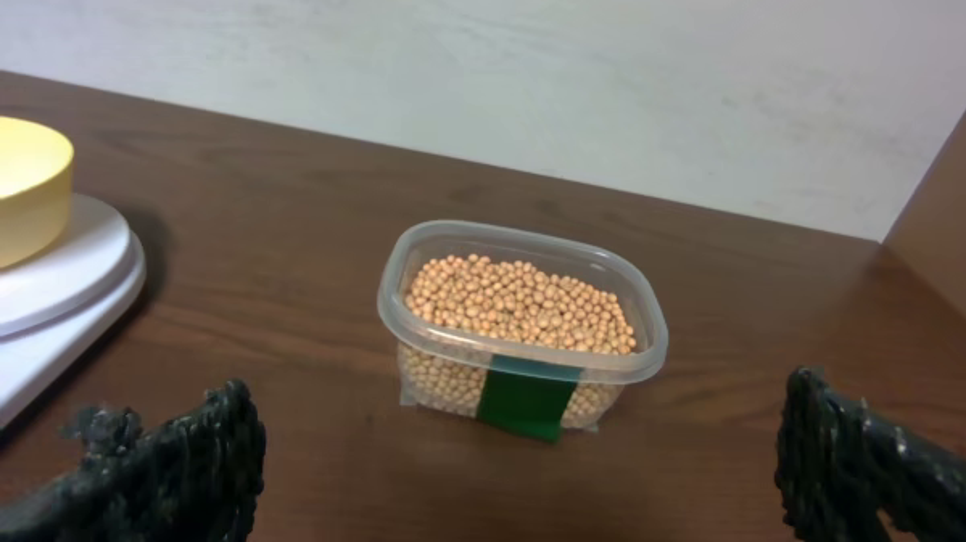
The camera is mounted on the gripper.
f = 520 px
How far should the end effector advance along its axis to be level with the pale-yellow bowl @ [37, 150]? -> 224mm
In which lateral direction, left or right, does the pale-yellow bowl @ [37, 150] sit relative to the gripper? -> Left
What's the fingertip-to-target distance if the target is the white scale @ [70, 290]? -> 292mm
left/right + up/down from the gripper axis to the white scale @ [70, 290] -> 233mm left and 61mm down
